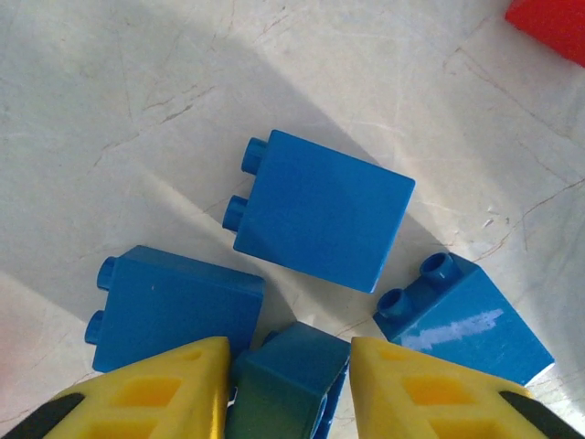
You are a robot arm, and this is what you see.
At what distance from the camera does the blue lego at column 291, row 389 appear, in m?
0.078 m
How far from the blue lego at column 291, row 389 is the spot at pixel column 403, row 315, in m?
0.039 m
What is the depth value of the spot at pixel column 377, row 95, in m?
0.101 m
How far from the spot at pixel column 473, row 327 is the spot at pixel column 541, row 194, in m?
0.047 m
Please verify whether the lens is less than 0.13 m from the spot at pixel column 403, row 315. Write 1 for yes and 0 for no.
1
please estimate depth for the spot at pixel column 473, row 327
[m]
0.096 m
